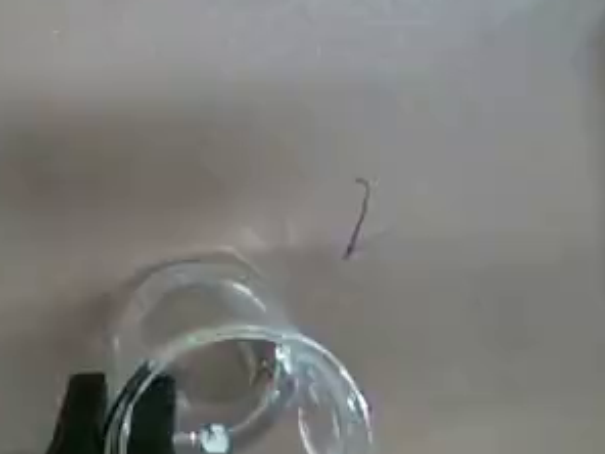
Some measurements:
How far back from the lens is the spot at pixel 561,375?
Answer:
220 millimeters
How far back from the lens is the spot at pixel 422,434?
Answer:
219 millimeters
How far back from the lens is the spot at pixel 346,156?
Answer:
202 millimeters
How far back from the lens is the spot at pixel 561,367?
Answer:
219 millimeters
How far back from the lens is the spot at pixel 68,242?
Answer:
197 millimeters
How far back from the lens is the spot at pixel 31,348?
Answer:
202 millimeters
